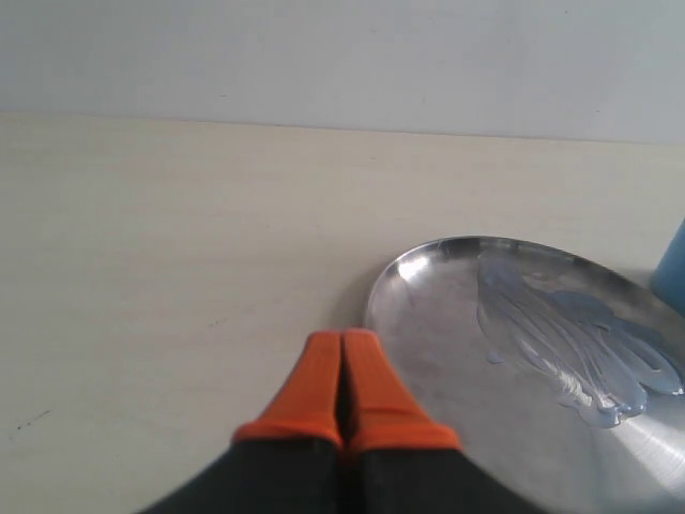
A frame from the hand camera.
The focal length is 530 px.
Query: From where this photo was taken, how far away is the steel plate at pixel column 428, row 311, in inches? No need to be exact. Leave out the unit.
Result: 16
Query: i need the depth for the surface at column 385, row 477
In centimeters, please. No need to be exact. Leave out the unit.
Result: 7
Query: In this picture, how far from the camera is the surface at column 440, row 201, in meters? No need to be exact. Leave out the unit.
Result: 0.55
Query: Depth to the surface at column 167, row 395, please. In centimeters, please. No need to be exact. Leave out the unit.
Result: 32
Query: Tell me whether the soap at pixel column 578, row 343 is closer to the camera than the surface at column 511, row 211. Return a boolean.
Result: true
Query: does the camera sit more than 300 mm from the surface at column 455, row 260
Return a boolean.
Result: true
